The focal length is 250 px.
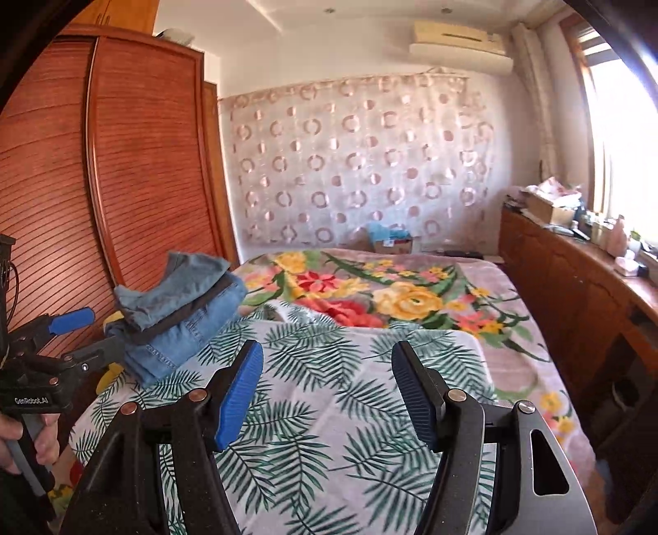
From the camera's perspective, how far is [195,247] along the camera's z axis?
1.178 metres

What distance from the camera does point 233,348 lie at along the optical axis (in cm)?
44.8

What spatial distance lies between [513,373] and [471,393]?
48.5cm

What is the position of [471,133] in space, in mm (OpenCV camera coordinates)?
(1193, -1234, 1577)

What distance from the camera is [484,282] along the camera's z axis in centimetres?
109.6

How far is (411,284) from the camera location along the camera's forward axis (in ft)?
3.746

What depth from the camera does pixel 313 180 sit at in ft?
6.804

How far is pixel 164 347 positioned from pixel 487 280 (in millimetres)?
1321

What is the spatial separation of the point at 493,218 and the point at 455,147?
69.9 cm

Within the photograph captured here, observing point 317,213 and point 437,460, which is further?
point 317,213

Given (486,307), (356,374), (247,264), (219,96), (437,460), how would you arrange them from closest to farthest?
(437,460), (356,374), (486,307), (247,264), (219,96)

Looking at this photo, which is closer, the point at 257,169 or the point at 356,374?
the point at 356,374

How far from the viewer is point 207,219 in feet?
4.106

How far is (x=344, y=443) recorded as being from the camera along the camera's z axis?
0.270m

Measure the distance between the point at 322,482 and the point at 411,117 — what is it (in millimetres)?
2230

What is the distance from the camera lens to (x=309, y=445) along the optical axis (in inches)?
10.63

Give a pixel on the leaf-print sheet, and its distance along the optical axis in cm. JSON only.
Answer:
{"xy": [329, 370], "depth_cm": 39.1}

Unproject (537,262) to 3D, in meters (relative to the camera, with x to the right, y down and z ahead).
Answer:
(1.369, -0.132, 1.231)
